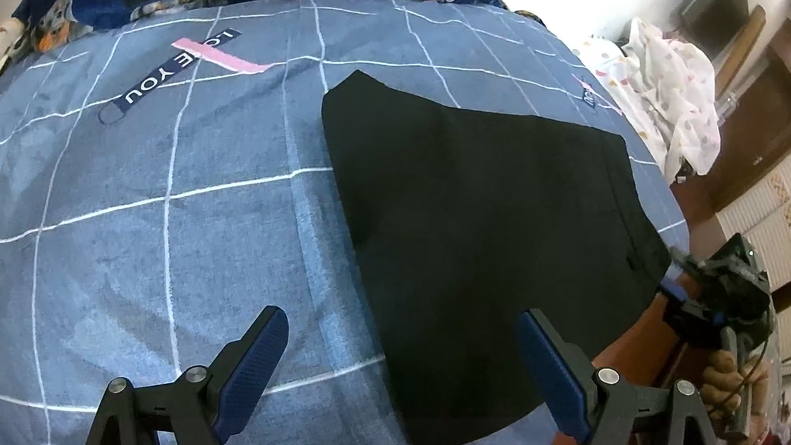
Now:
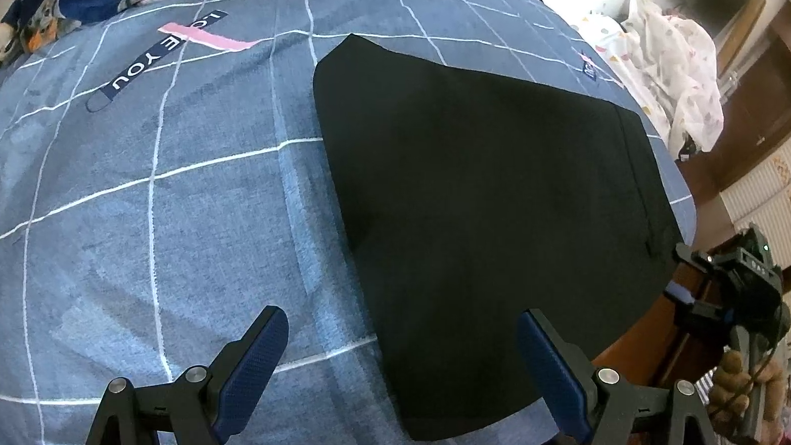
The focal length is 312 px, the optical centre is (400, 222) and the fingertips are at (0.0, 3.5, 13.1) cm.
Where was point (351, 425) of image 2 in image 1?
[356, 437]
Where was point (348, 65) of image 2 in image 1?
[354, 100]
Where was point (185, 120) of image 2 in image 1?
[200, 141]
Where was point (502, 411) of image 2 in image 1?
[497, 424]
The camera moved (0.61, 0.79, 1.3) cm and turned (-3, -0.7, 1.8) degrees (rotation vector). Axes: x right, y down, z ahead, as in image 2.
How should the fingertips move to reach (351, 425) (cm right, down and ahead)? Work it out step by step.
In image 1: (356, 437)
Lens distortion: too large to triangulate
Depth ≈ 12.4 cm
Right of the camera ≈ -2.4 cm
Down from the camera ≈ 9.6 cm
From the fingertips = (right, down, depth) - fingertips = (-2.4, 9.6, 12.4) - (0.0, 3.5, 13.1) = (-2.4, 6.1, -0.7) cm
If I closed now, would that point be between the fingertips? no
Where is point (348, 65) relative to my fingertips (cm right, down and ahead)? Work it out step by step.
In image 1: (354, 100)
Lens distortion: too large to triangulate
Depth ≈ 21.1 cm
Right of the camera ≈ -3.9 cm
Down from the camera ≈ -11.8 cm
From the fingertips = (right, down, depth) - fingertips = (-3.9, -11.8, 21.1) - (0.0, 3.5, 13.1) = (-3.9, -15.3, 8.0) cm
If I closed now, would that point be between the fingertips? no
